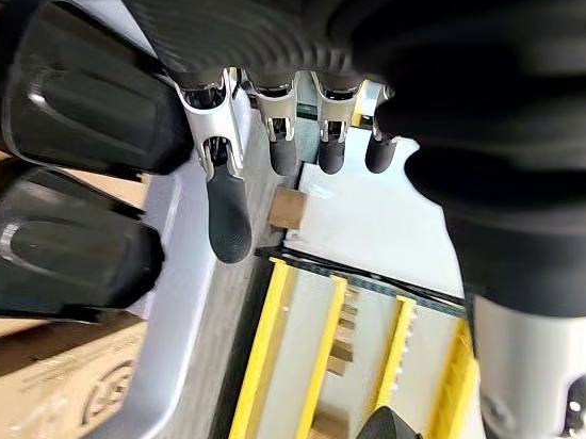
1. Is the distance from the camera to the surface at <344, 326> greater than the distance to the surface at <543, 383>? (Y/N)
Y.
2. Who is nearer to the camera, the surface at <530, 390> or the surface at <213, 98>?
The surface at <530, 390>.
3. Estimate how far from the lens the surface at <521, 399> is. (in inches)
2.5 in.
